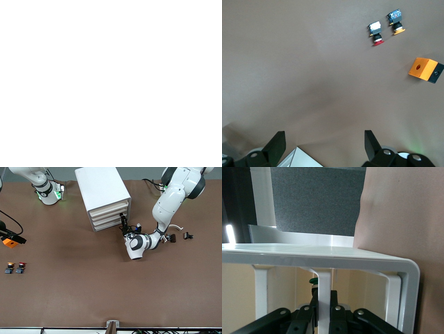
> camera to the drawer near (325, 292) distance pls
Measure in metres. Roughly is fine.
0.13 m
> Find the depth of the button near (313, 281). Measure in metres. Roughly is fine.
0.25 m
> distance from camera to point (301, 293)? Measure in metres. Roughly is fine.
0.27 m
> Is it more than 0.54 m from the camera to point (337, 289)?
no
